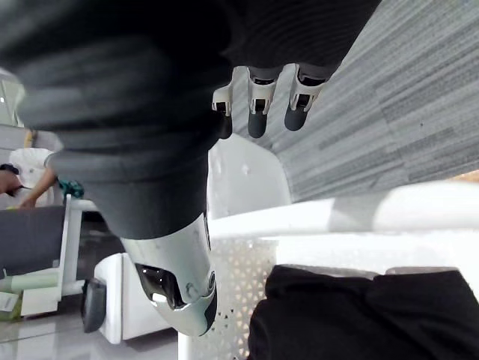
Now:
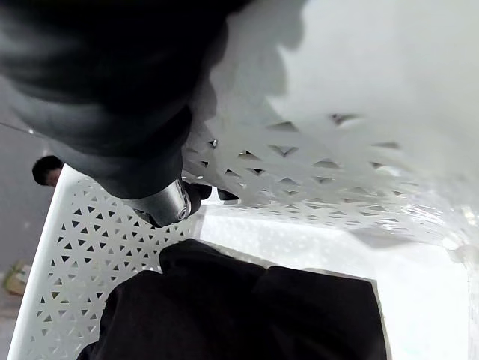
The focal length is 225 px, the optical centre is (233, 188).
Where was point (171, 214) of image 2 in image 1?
on the gripper
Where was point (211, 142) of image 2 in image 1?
moved
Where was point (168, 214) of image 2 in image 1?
on the gripper
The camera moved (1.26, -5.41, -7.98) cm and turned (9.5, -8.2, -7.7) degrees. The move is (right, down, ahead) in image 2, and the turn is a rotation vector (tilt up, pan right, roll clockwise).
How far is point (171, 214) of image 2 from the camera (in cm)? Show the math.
Same point in image 1: it moves with the camera, so can't triangulate
Estimated depth ≈ 10.1 cm
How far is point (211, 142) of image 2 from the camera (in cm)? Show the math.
Same point in image 1: it moved, so can't triangulate
Estimated depth ≈ 7.7 cm
